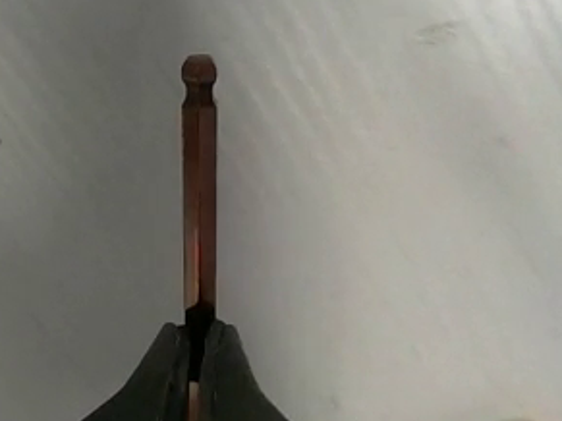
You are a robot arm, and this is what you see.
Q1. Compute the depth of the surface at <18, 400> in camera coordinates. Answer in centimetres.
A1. 18.2 cm, roughly.

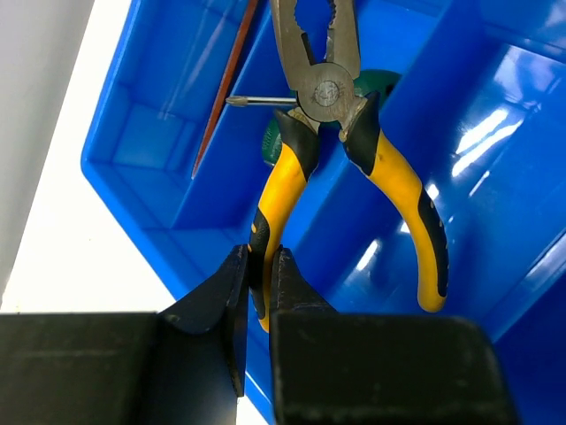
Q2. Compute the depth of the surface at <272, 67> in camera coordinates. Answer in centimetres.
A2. 20.1 cm, roughly.

